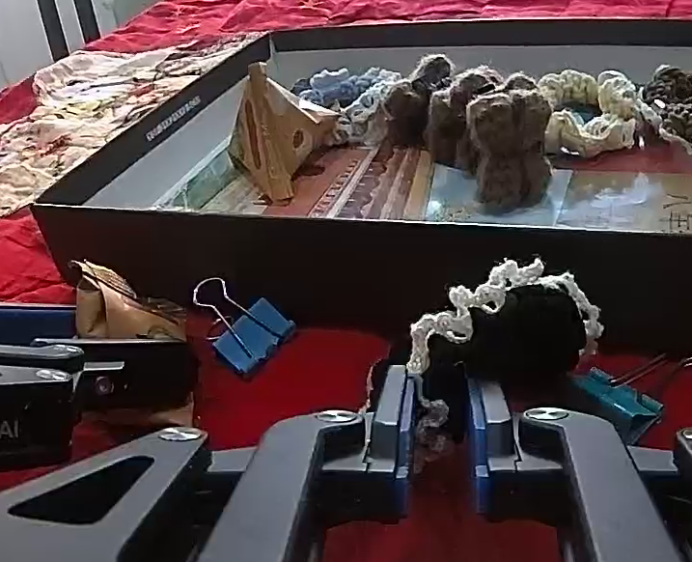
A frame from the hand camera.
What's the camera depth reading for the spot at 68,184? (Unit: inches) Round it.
12 in
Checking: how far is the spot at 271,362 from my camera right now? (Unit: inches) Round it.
9 in
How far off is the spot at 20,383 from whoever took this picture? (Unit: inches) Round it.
5 in
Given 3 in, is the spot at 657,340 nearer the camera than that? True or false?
False
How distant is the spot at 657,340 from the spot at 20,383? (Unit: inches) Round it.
7 in
